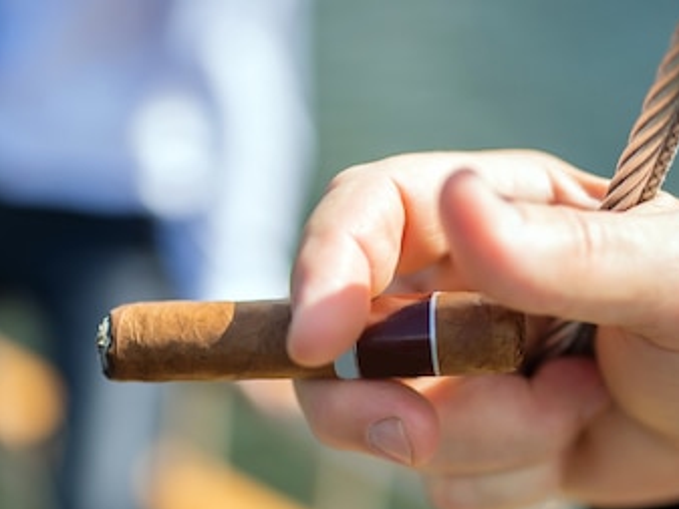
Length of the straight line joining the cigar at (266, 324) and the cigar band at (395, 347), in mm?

33 millimeters.

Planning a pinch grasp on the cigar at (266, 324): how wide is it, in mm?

21 millimeters.

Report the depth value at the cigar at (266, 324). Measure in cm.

53.8 centimeters.

